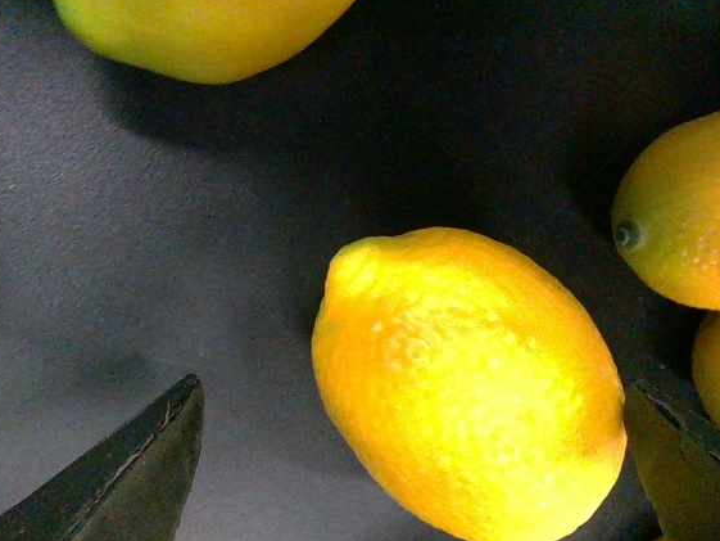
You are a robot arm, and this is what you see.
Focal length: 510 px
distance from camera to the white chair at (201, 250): can't see any white chair
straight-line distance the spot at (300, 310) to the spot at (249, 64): 7cm
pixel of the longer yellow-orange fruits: (711, 206)
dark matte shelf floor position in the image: (153, 264)
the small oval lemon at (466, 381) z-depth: 9cm
